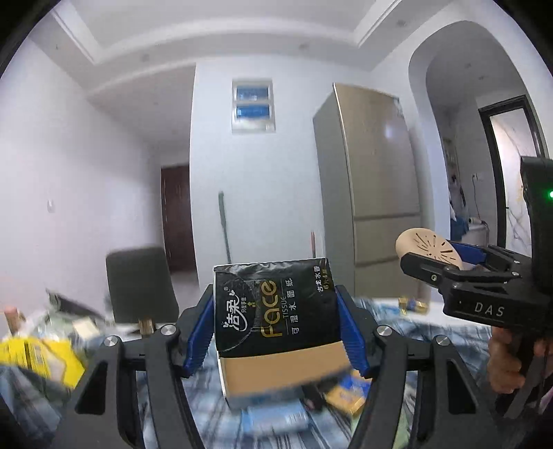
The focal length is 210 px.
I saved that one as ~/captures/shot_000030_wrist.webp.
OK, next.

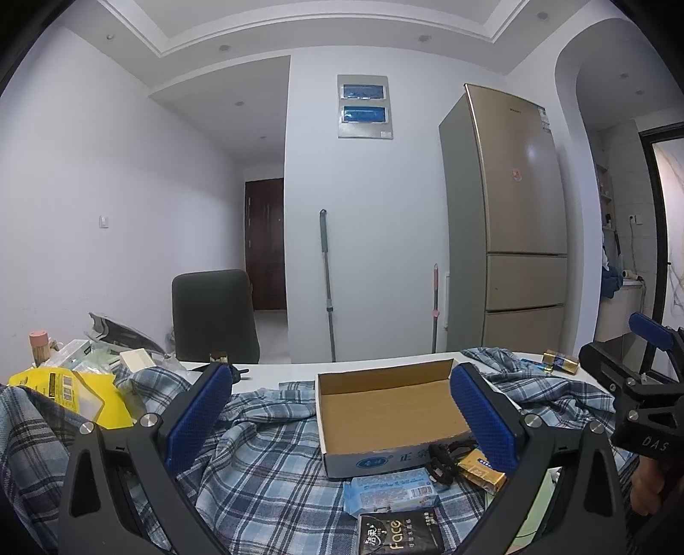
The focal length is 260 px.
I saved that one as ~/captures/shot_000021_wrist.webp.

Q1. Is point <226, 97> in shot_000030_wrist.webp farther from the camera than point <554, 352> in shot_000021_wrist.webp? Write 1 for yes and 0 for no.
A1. 1

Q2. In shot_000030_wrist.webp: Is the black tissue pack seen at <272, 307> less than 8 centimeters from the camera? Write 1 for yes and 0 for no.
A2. 0

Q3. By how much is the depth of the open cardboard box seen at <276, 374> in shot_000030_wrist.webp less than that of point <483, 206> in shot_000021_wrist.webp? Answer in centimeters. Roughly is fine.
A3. 66

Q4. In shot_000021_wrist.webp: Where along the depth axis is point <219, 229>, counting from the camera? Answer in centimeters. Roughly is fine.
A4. 313

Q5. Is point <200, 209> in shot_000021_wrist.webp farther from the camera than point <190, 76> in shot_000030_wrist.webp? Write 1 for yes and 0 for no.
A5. 1

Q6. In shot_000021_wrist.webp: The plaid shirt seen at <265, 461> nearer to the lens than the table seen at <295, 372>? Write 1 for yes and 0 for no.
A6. 1

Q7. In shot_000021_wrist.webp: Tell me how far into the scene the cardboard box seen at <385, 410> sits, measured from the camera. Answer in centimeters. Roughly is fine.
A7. 35

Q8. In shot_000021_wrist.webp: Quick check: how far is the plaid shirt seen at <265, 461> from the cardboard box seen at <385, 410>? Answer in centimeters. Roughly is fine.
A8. 18

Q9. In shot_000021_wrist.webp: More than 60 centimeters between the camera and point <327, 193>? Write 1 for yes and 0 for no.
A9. 1

